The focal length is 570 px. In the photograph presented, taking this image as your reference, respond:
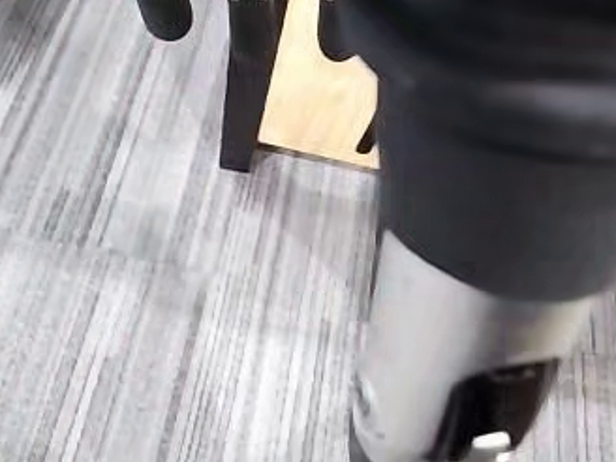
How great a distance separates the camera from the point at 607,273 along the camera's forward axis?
0.071 metres

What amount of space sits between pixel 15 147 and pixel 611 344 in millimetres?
731

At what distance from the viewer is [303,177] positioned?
692 millimetres

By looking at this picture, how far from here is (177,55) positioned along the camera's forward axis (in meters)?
0.725

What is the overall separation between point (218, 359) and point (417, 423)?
21.19 inches

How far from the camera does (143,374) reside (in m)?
0.591

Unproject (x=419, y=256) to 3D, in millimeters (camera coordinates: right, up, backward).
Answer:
(15, -3, -74)

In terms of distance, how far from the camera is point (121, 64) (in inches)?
27.87

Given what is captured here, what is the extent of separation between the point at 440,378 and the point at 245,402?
1.782 ft

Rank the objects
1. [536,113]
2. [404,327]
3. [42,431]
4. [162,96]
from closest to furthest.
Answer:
[536,113] → [404,327] → [42,431] → [162,96]

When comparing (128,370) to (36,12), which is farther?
(36,12)

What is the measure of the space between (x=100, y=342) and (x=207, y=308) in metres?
0.112

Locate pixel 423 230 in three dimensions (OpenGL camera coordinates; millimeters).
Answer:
(15, 0, -72)

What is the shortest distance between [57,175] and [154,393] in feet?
0.880

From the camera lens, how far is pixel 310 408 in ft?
1.986

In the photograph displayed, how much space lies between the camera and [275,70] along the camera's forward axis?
0.492 meters

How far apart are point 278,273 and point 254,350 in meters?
0.088

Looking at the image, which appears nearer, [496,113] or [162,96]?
[496,113]

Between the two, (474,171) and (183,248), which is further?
(183,248)

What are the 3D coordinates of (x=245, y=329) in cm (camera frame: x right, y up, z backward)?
(-6.8, -10.5, -62.2)

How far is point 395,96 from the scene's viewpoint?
2.51 inches

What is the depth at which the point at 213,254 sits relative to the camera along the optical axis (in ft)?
2.110

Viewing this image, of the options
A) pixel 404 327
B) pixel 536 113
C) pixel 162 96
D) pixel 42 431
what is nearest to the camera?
pixel 536 113
